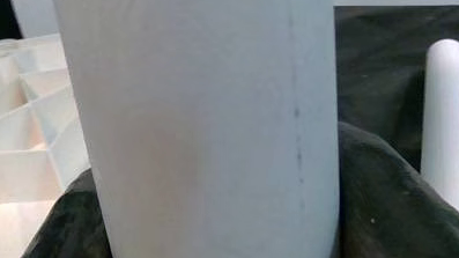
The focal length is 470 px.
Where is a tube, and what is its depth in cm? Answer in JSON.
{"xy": [199, 66], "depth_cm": 5.4}
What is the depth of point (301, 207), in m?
0.061
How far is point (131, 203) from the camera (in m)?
0.061
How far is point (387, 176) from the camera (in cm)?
6.5
